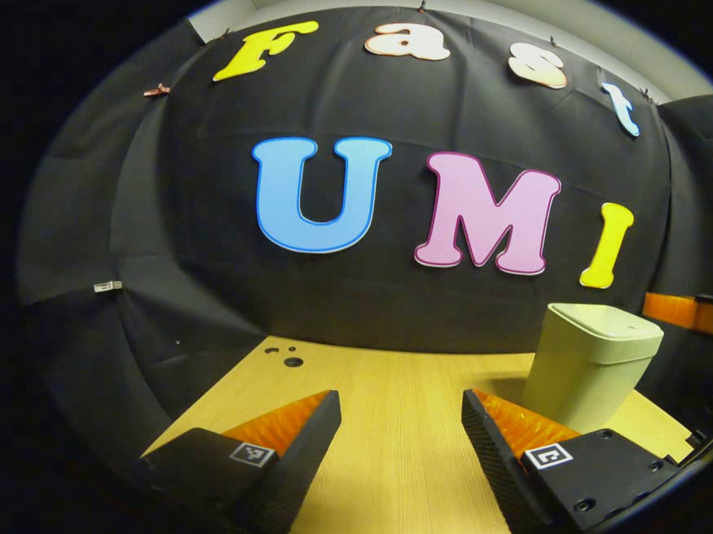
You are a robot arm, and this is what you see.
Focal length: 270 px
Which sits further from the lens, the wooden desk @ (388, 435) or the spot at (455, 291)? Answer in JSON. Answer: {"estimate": "spot at (455, 291)"}
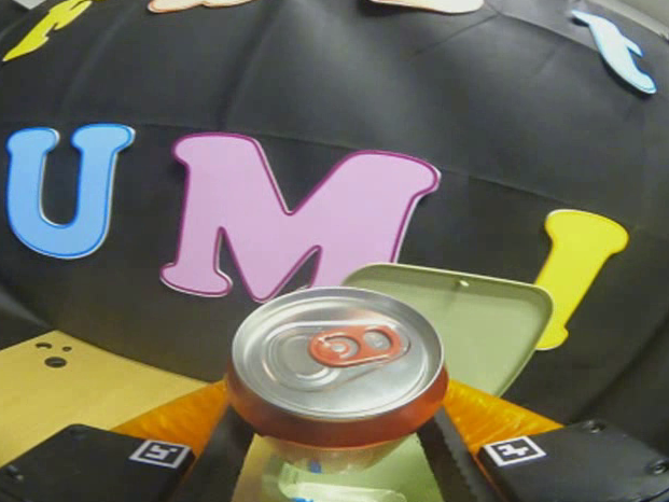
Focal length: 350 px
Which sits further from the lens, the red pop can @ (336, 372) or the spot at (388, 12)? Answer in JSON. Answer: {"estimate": "spot at (388, 12)"}
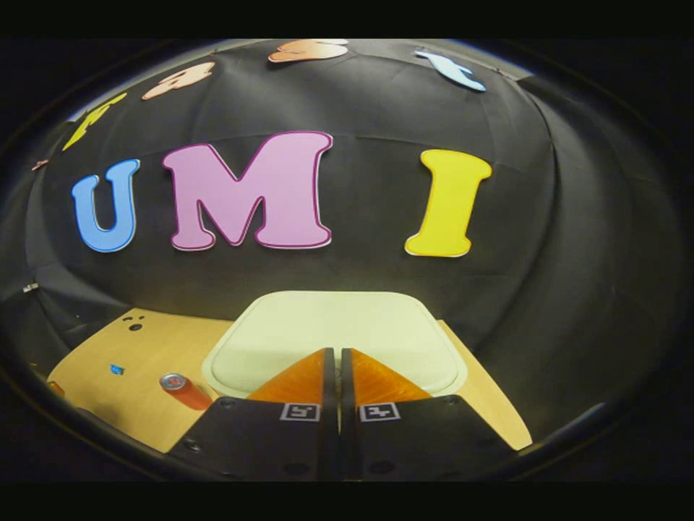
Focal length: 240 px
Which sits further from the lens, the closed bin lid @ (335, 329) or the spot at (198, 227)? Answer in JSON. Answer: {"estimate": "spot at (198, 227)"}
